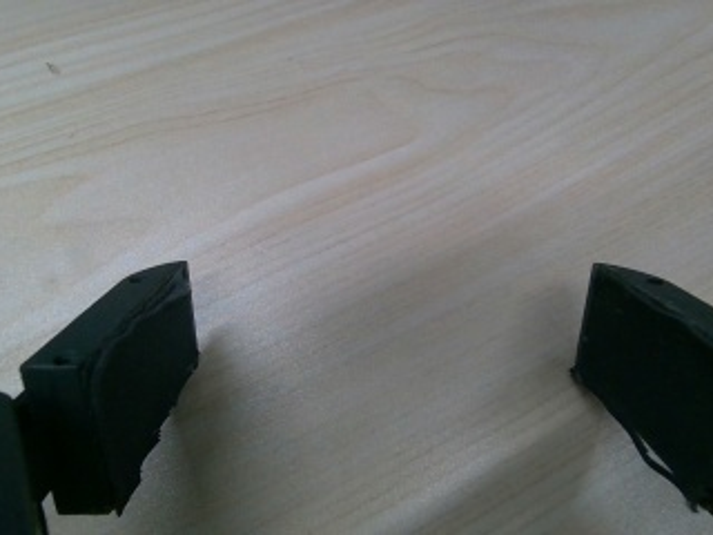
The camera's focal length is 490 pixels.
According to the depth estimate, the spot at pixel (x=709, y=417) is 68 millimetres from the camera.
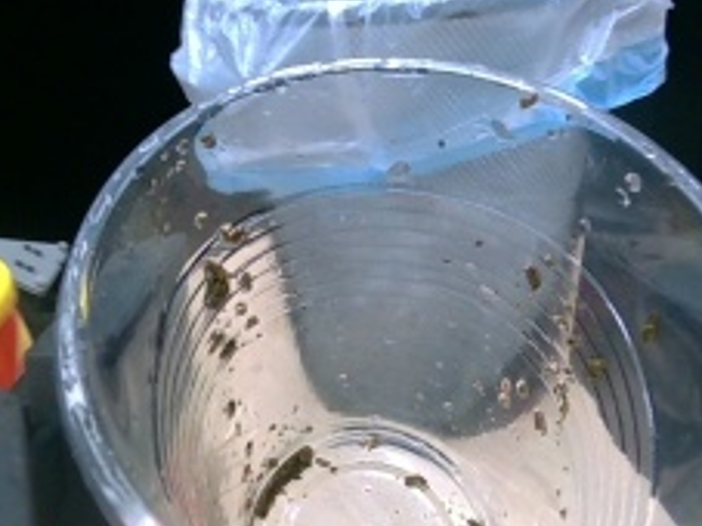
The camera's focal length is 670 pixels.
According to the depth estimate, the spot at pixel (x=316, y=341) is 166 millimetres from the camera.
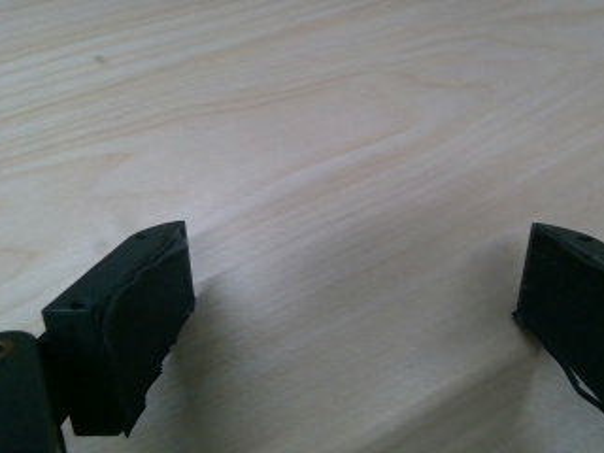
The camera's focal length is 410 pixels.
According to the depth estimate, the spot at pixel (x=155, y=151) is 133 millimetres from the camera.
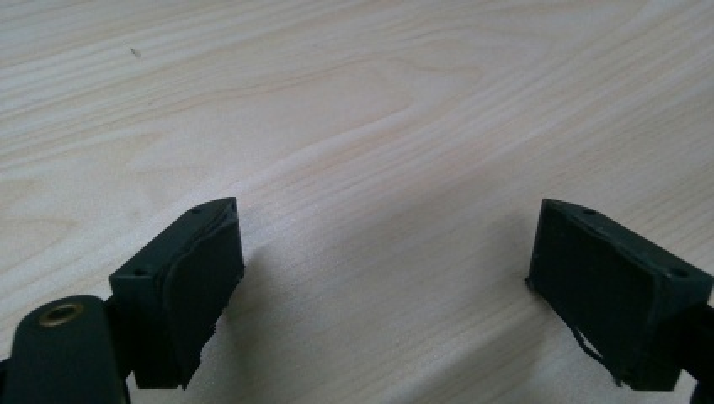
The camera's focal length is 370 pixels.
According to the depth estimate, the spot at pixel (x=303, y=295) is 108 millimetres from the camera.
